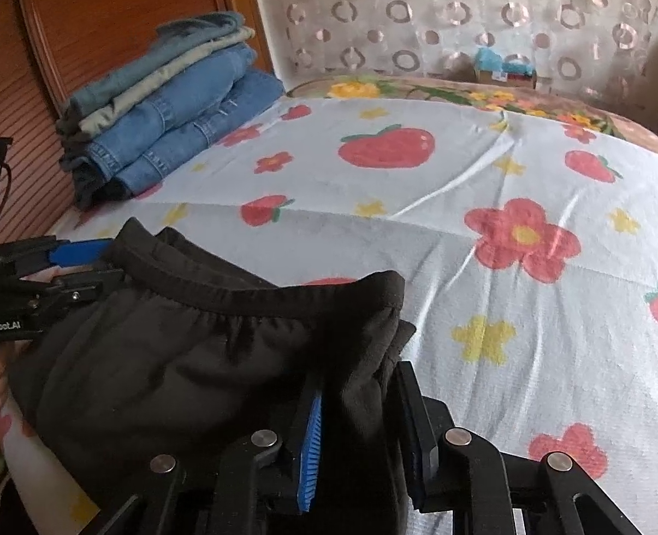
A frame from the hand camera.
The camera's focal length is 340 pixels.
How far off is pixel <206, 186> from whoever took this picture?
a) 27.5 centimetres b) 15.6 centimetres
a
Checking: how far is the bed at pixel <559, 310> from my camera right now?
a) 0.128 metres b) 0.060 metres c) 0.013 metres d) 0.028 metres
a
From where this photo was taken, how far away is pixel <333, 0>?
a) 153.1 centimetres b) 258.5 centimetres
a
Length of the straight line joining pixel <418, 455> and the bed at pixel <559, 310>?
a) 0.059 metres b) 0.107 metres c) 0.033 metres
b
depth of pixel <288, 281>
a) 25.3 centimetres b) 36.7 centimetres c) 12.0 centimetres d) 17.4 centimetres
d
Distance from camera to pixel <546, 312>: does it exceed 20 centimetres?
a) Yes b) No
b
